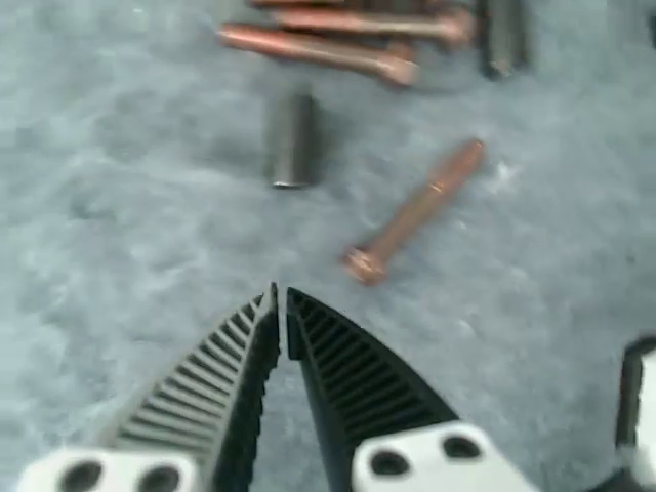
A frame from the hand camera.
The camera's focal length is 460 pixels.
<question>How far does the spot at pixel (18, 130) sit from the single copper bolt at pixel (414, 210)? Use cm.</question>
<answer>My estimate is 15.6 cm.</answer>
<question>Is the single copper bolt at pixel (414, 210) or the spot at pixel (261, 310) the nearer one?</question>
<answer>Pretty sure it's the spot at pixel (261, 310).</answer>
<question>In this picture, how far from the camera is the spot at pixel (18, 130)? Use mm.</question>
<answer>It's about 178 mm away.</answer>
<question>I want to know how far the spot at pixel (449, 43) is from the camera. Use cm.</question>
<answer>I'd say 17.6 cm.</answer>
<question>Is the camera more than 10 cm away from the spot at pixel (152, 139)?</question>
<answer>Yep.</answer>
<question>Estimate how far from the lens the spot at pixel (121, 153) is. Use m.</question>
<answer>Roughly 0.178 m from the viewpoint.</answer>
